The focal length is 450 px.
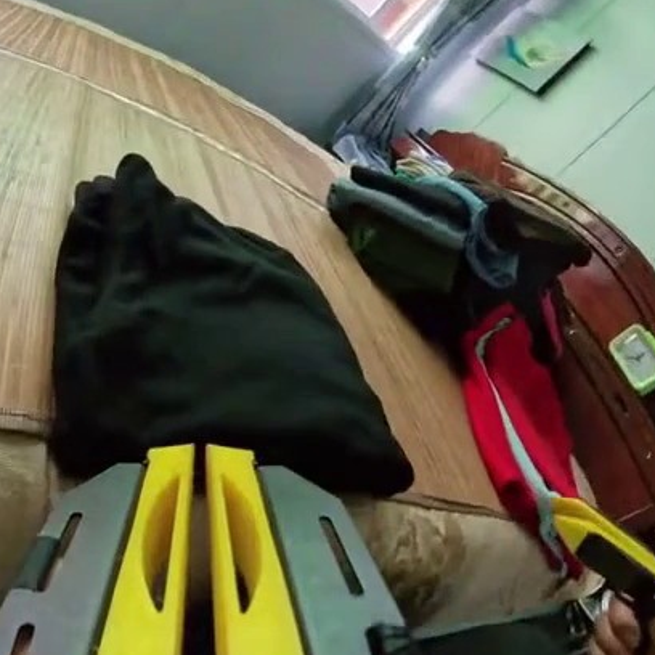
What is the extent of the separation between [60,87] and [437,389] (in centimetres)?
88.3

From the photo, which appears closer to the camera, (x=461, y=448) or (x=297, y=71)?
(x=461, y=448)

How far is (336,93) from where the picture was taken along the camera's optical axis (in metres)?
2.60

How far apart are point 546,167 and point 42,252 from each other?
7.241 feet

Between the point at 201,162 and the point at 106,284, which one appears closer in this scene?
the point at 106,284

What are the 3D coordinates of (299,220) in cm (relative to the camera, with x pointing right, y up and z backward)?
(-5.2, 22.4, -96.8)

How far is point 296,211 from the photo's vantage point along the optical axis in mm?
1012

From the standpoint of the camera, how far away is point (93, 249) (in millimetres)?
360

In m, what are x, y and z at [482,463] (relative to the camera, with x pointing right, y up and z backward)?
(0.299, -0.233, -0.823)

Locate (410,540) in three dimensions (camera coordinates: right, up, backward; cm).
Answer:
(10.2, -22.8, -47.5)

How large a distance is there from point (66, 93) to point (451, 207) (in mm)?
840

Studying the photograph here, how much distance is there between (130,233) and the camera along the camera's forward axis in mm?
371

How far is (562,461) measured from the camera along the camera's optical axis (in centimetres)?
109.5

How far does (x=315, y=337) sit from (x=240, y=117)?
3.769ft

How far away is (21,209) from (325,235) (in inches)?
27.99

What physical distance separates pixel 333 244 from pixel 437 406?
41.4cm

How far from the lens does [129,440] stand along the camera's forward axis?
9.62 inches

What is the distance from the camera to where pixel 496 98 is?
7.733ft

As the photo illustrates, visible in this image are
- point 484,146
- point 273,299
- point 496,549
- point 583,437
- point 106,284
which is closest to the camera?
point 106,284

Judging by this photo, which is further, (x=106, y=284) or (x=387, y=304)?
(x=387, y=304)

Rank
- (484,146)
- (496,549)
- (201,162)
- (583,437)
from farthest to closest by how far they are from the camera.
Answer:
(484,146) → (583,437) → (201,162) → (496,549)

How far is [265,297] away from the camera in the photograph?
1.569ft

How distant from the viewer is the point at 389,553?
442mm
